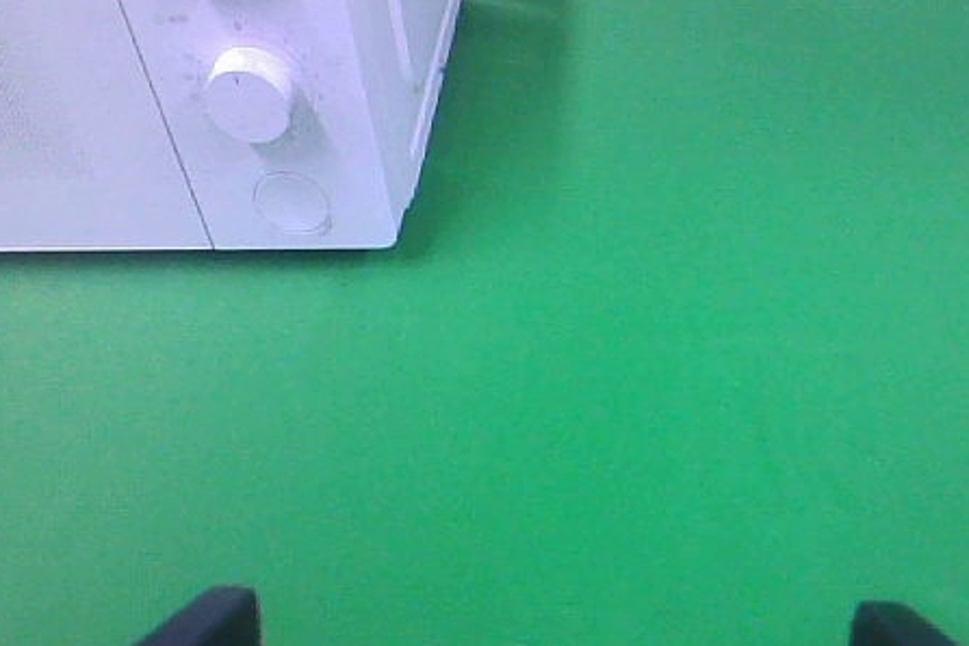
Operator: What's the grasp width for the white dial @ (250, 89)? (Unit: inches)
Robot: 1.4 inches.
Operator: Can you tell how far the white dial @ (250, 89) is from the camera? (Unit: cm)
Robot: 44.6 centimetres.
